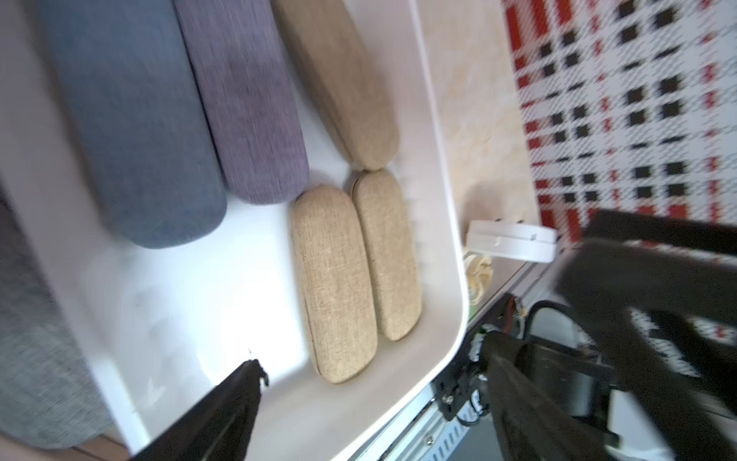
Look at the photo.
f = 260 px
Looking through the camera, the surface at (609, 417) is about 24 cm away.
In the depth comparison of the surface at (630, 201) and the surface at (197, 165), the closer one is the surface at (197, 165).
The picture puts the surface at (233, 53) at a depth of 17 cm.
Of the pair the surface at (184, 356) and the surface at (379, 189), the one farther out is the surface at (379, 189).
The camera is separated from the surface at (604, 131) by 43 cm.
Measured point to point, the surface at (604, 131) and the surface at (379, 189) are 44 cm apart.
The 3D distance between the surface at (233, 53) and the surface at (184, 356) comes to 19 cm.
